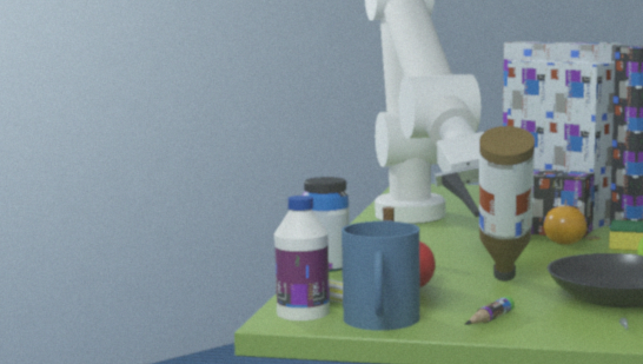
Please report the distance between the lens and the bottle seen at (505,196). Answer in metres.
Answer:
Approximately 1.29m
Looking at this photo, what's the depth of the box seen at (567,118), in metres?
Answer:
Approximately 1.69m
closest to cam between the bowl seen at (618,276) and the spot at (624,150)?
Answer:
The bowl seen at (618,276)
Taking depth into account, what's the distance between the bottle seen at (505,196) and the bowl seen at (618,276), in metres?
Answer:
Approximately 0.20m
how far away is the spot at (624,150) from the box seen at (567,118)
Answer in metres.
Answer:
Approximately 0.11m
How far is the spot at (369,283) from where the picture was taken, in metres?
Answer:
Approximately 1.19m
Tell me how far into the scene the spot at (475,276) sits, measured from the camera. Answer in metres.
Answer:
Approximately 1.42m
